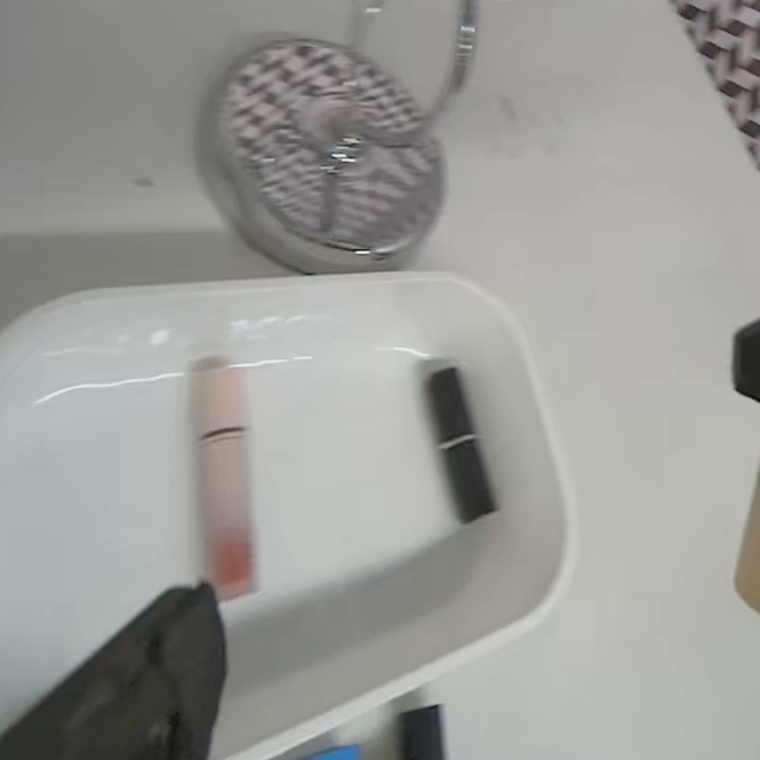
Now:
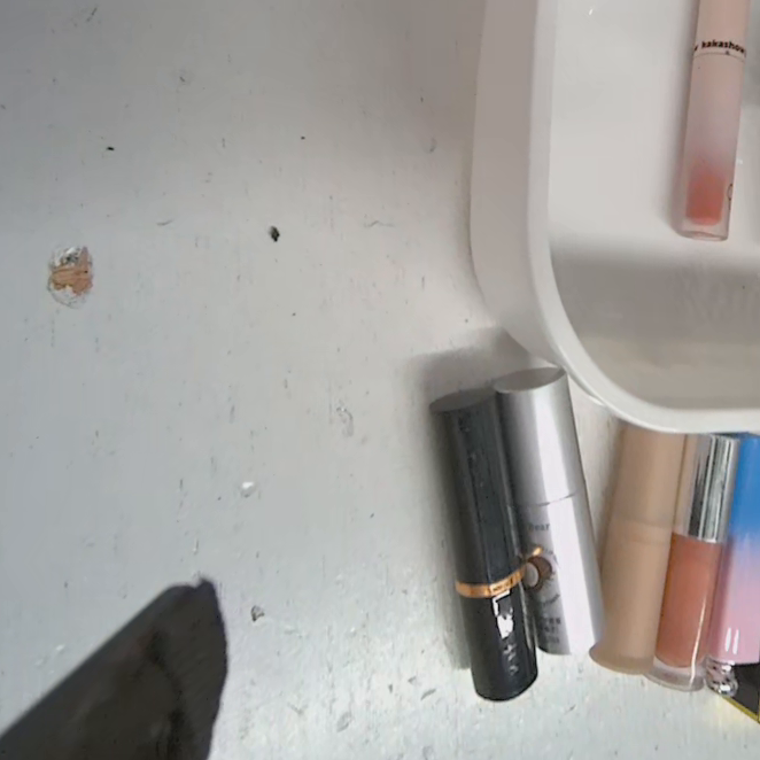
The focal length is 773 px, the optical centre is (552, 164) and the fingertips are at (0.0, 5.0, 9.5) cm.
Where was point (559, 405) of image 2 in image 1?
out of view
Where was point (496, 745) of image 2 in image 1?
out of view
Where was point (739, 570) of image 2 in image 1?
out of view
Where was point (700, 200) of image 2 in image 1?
[231, 566]
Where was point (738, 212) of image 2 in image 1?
[265, 562]
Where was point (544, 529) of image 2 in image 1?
out of view
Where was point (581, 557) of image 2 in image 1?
out of view
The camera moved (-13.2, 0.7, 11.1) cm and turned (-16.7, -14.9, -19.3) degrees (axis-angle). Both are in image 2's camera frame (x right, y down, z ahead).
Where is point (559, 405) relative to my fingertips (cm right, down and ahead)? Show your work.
Match in image 1: out of view, so can't triangulate
Depth by eye ~ 23.8 cm
Right of the camera ~ 0.2 cm
Down from the camera ~ 7.0 cm
Offset = (right, down, depth) - fingertips = (0.2, 7.0, 23.8) - (0.0, 5.0, 9.5) = (0.2, 2.0, 14.3) cm
Would closing now pinch that exact spot? no
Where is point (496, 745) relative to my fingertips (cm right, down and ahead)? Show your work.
Match in image 1: out of view, so can't triangulate
Depth by eye ~ 24.2 cm
Right of the camera ~ -1.9 cm
Down from the camera ~ 17.0 cm
Offset = (right, down, depth) - fingertips = (-1.9, 17.0, 24.2) - (0.0, 5.0, 9.5) = (-1.9, 12.0, 14.7) cm
Would closing now pinch that exact spot? no
